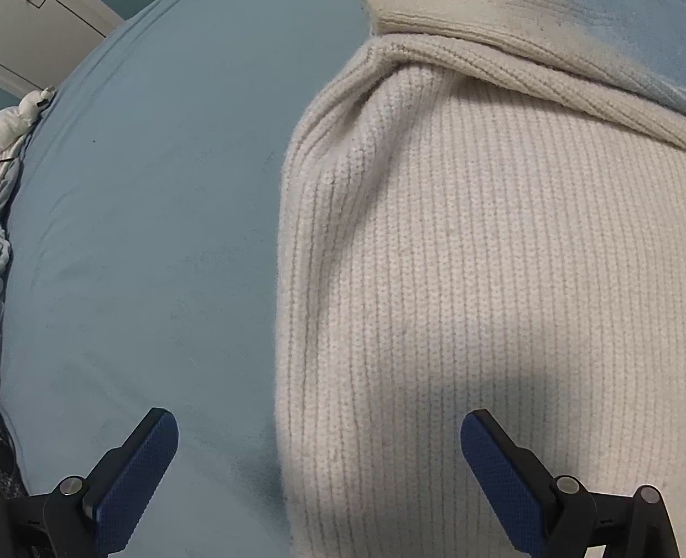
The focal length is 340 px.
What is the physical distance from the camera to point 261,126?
0.233 metres

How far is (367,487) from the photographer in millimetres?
130

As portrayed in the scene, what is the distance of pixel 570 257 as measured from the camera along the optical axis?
136 millimetres

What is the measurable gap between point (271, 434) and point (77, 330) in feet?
0.761

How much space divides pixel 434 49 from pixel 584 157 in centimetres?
9.9

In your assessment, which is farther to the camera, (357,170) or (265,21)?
(265,21)

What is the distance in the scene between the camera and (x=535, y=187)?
14.7 centimetres

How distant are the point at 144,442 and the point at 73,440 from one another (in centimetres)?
26.7

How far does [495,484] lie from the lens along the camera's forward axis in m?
0.079

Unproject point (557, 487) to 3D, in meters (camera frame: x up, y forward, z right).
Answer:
(-0.049, 0.061, 0.054)

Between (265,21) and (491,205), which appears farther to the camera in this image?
(265,21)

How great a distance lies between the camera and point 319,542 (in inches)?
4.92

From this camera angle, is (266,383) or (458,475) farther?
(266,383)

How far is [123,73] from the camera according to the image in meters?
0.376

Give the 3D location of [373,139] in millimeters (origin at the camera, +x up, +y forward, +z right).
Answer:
(70, 161, 16)

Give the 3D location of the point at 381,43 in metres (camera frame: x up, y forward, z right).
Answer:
(0.132, 0.158, 0.023)

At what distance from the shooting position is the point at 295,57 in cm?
24.4

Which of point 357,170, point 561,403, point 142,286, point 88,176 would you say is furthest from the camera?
point 88,176

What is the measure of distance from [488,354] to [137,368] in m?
0.229

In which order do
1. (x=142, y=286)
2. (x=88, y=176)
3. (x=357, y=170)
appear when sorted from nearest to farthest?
(x=357, y=170), (x=142, y=286), (x=88, y=176)

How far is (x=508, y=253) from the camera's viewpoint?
14.3cm

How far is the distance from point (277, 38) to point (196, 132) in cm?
12.0

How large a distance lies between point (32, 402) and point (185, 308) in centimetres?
29.6
